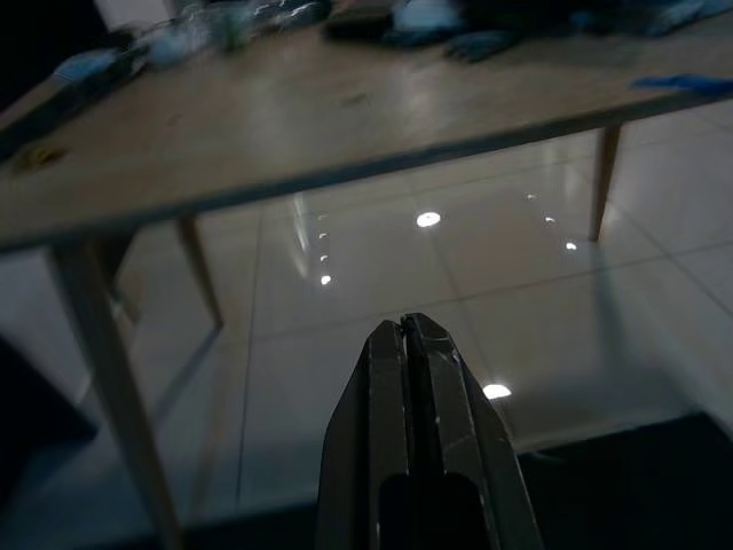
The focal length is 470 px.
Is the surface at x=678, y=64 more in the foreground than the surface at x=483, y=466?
No.
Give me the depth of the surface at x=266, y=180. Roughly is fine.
Approximately 33 cm.
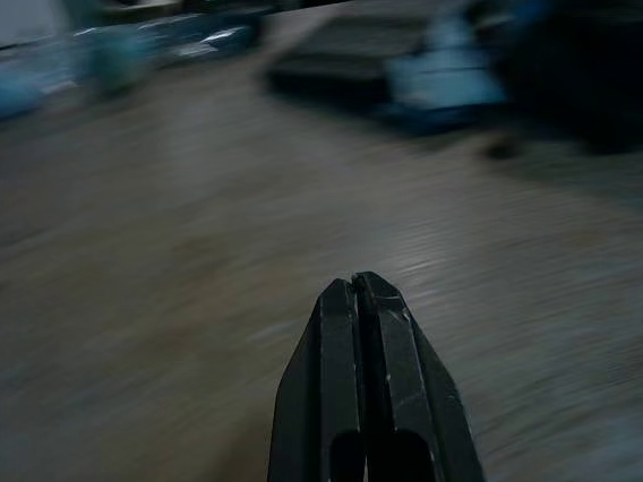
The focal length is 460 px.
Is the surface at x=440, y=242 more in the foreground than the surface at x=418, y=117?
Yes.
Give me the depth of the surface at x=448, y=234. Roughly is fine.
Approximately 21 cm.
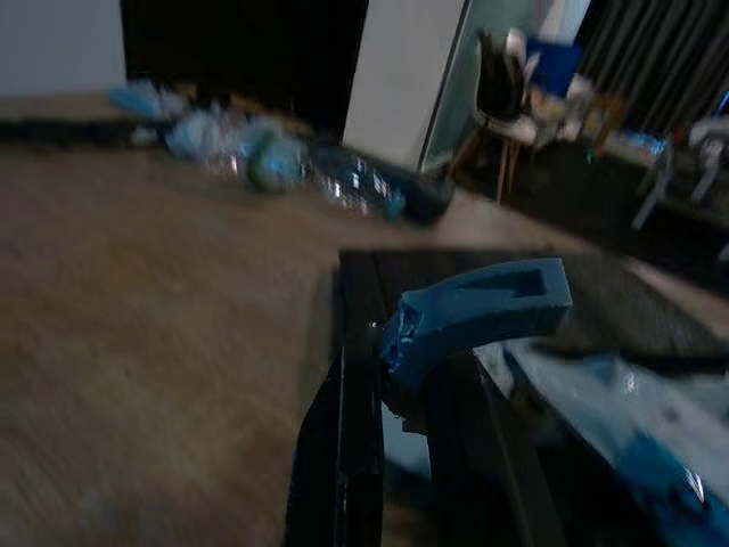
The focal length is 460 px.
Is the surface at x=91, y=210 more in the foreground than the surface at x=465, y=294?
No.
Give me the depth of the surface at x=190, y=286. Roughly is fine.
Approximately 31 cm.
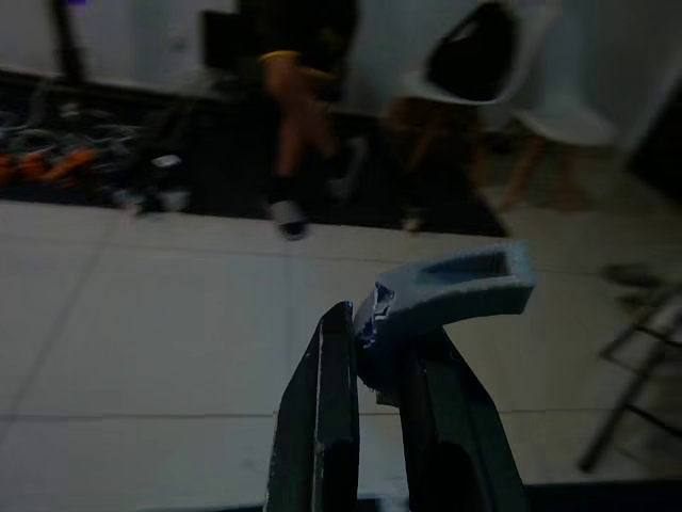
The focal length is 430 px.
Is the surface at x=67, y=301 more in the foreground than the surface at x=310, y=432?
No.
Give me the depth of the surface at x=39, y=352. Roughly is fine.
Approximately 95 cm.
